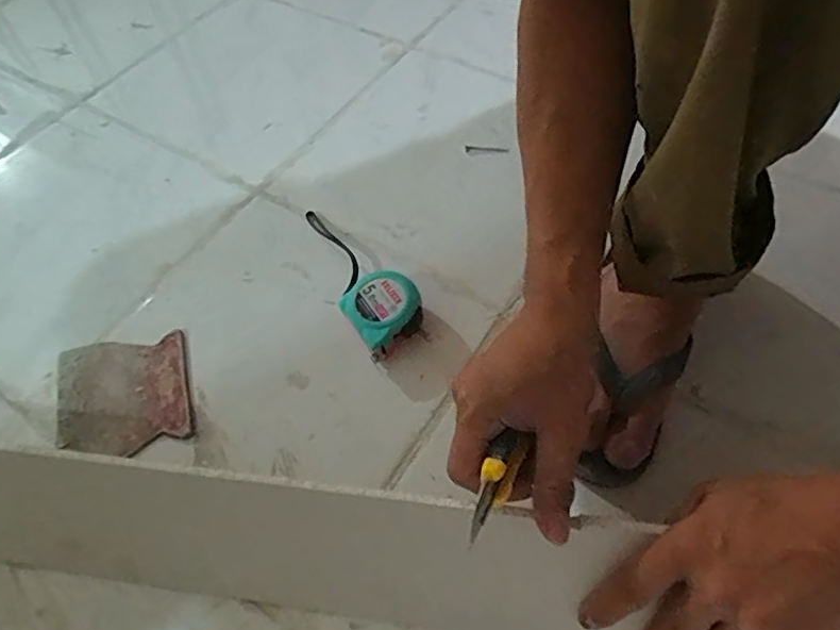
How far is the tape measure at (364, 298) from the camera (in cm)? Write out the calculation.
Opposite edges: (311, 210), (398, 338)
Physical size ≈ 14.6 cm
Size in pixels = √((398 - 311)² + (338 - 210)²) = 155 px
Focal length ≈ 610 px
Depth = focal length × physical size / size in pixels = 610 × 14.6 / 155 = 57.5 cm
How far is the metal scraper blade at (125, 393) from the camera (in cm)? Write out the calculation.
Opposite edges: (57, 394), (191, 395)
Physical size ≈ 11.6 cm
Size in pixels = √((191 - 57)² + (395 - 394)²) = 134 px
Depth = focal length × physical size / size in pixels = 610 × 11.6 / 134 = 52.8 cm
